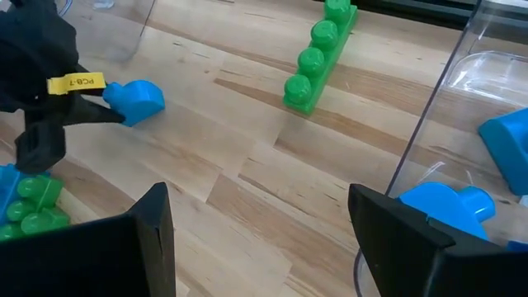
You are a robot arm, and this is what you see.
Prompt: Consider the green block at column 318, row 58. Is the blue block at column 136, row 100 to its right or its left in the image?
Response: left

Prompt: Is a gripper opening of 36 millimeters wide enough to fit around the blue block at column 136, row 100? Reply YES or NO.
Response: NO

